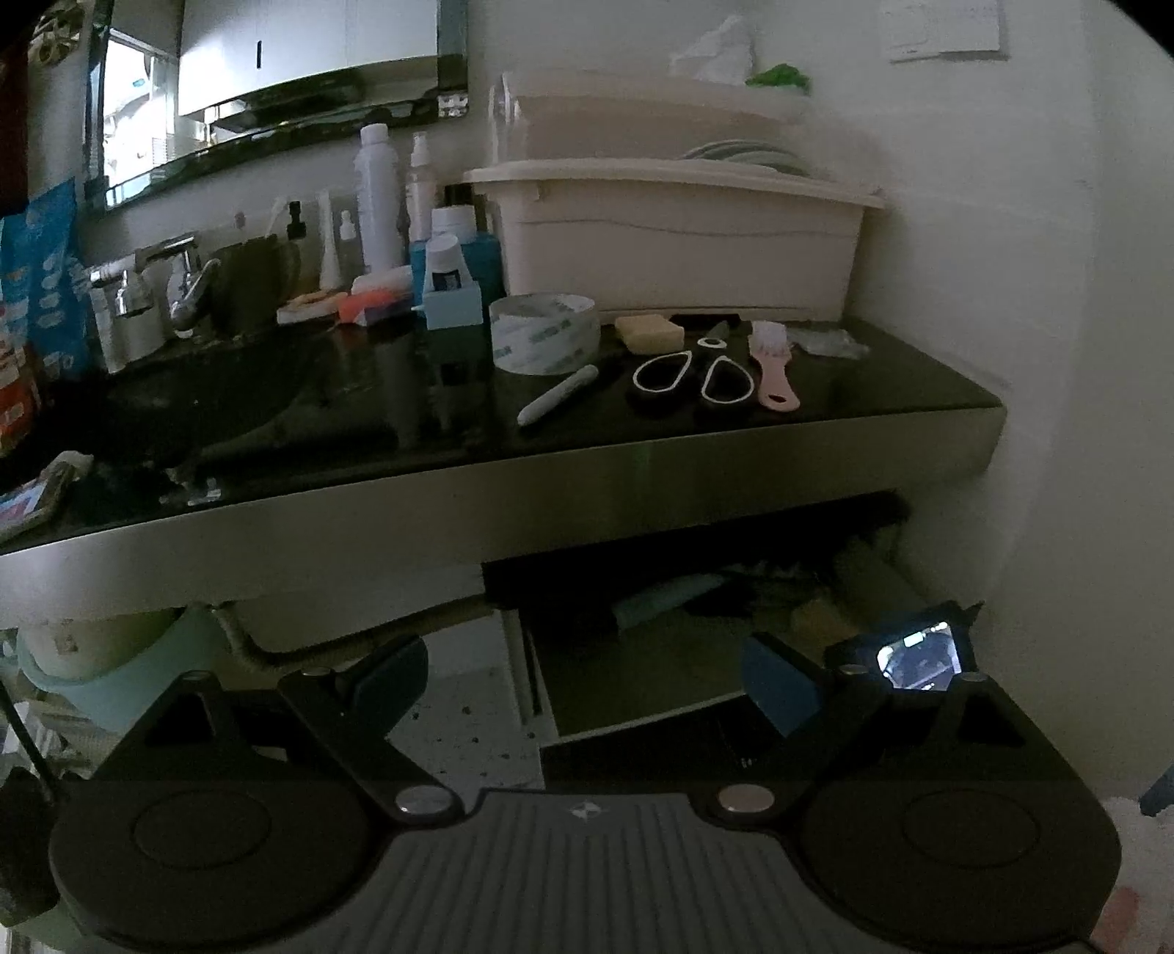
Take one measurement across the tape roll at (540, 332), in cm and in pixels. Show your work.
Actual size ≈ 7.9 cm
Opposite edges: (491, 335), (599, 335)
Size in pixels = 599 − 491 = 108 px
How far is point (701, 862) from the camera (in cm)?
4.9
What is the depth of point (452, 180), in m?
0.589
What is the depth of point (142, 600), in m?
0.261
